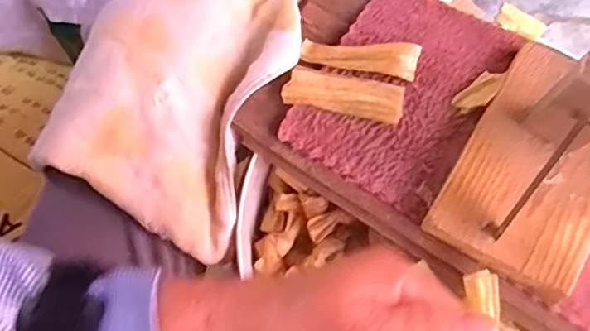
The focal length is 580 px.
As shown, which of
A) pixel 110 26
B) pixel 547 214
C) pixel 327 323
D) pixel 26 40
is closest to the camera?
pixel 327 323

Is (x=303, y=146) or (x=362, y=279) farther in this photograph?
(x=303, y=146)

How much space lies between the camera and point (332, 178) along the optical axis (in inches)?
15.13

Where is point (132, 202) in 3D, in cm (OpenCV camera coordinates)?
(-10.0, 2.3, 36.1)

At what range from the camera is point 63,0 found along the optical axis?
2.120 feet

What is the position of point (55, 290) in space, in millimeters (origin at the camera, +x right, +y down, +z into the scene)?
(-100, 52, 243)

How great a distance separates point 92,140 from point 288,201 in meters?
0.147

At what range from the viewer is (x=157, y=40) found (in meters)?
0.370

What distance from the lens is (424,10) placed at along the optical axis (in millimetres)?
410

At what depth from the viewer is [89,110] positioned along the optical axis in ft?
1.166

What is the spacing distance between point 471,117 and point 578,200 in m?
0.082

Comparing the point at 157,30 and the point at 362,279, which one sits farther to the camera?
the point at 157,30

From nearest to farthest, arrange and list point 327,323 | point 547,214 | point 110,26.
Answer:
point 327,323 < point 547,214 < point 110,26

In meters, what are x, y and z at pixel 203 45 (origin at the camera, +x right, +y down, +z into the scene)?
(-0.060, -0.079, 0.380)

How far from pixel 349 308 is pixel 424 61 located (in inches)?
8.76

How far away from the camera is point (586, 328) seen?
0.342 meters

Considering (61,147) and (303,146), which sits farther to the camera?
(303,146)

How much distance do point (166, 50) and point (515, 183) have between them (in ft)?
0.758

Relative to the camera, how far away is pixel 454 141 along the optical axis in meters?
0.380

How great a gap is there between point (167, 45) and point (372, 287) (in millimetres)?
214

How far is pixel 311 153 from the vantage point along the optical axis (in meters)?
0.386

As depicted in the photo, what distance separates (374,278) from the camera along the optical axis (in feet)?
0.796

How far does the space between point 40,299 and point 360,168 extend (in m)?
0.209
